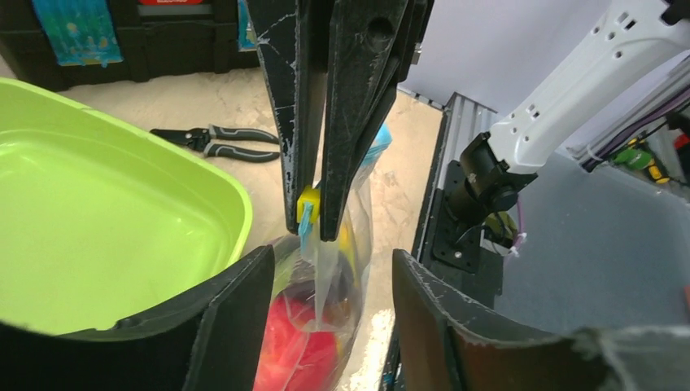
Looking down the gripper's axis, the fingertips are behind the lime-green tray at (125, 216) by 17.7 cm.
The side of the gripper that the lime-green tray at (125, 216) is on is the left.
